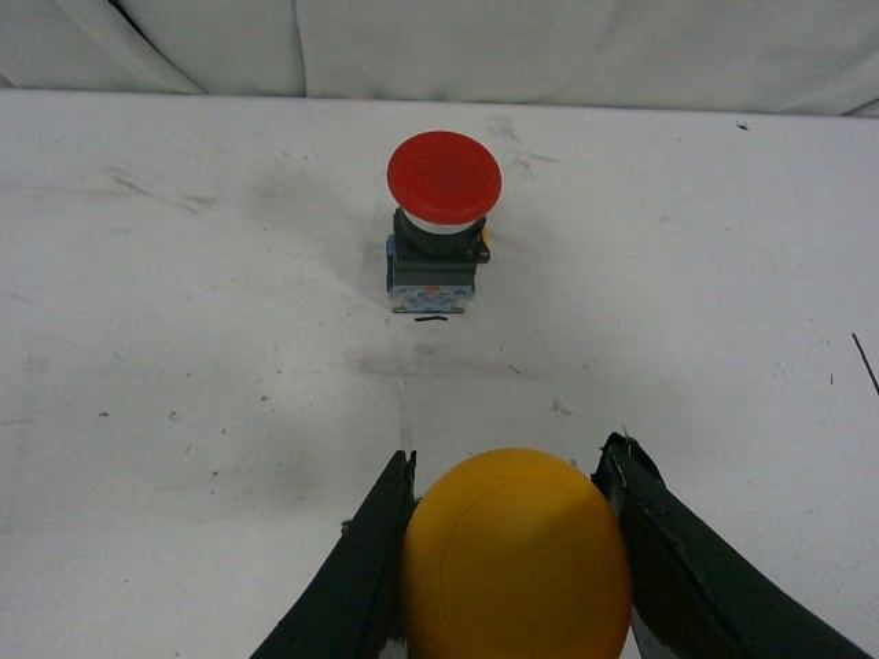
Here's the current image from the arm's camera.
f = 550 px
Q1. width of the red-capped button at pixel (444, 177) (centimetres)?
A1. Around 3.7 cm, I'd say.

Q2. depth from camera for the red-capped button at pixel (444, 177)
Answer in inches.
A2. Close to 7.1 in.

